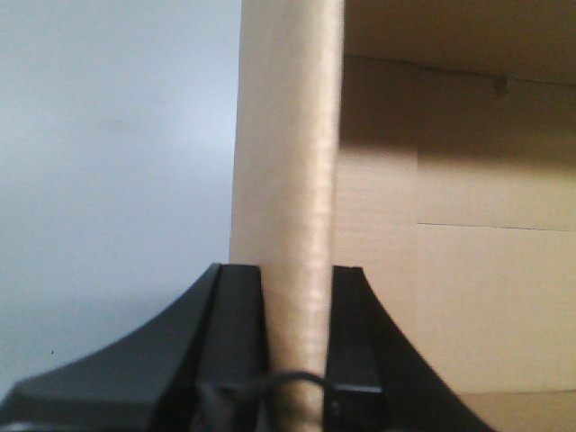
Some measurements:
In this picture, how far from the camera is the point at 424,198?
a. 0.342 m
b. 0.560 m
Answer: a. 0.342 m
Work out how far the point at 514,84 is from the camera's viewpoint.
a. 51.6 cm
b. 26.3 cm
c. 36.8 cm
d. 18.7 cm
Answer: c. 36.8 cm
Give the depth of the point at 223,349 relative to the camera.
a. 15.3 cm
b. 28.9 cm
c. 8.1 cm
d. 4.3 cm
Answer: c. 8.1 cm
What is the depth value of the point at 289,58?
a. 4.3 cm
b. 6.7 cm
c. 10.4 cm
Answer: c. 10.4 cm
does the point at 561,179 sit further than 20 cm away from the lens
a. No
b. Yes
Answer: b. Yes
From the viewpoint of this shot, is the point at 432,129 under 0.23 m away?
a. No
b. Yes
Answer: a. No
